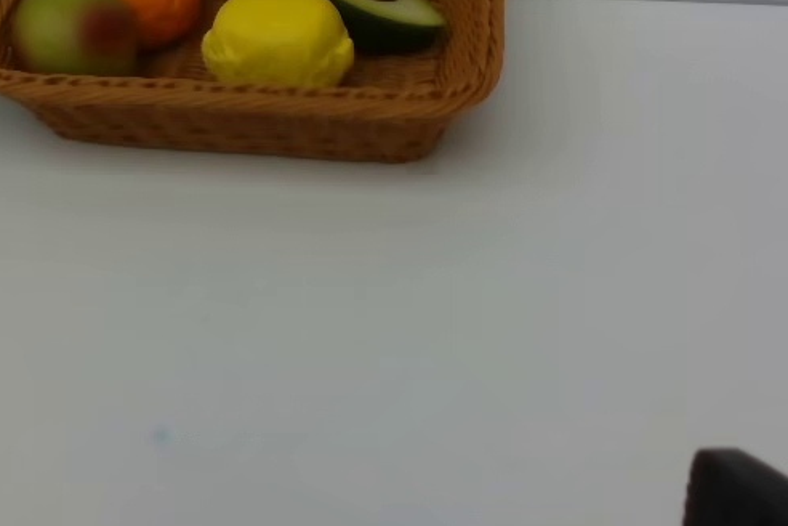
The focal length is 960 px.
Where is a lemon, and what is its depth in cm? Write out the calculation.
Position in the image: (277, 36)
Edge pixels: (204, 37), (349, 37)
Apparent size = 349 - 204 = 145 px
Actual size ≈ 8.3 cm
Depth = focal length * actual size / apparent size = 960 * 8.3 / 145 = 55.0 cm
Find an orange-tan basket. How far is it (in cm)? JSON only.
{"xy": [247, 125], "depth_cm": 53.4}
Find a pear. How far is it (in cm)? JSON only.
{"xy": [61, 12], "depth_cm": 53.5}
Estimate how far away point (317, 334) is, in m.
0.47
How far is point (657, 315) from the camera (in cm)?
46.6
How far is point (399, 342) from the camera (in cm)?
46.6
